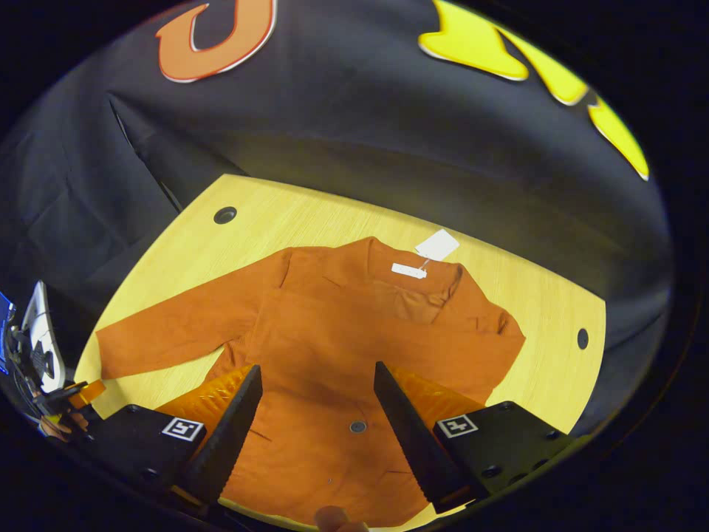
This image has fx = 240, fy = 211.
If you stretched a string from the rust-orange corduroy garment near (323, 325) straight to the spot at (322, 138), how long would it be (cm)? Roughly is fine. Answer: About 32 centimeters apart.
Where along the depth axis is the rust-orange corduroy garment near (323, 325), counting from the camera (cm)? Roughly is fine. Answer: About 32 centimeters.
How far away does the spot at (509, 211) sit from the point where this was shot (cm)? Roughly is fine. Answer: I'd say 33 centimeters.
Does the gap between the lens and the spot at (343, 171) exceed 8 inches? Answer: yes
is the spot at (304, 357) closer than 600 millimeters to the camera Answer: yes
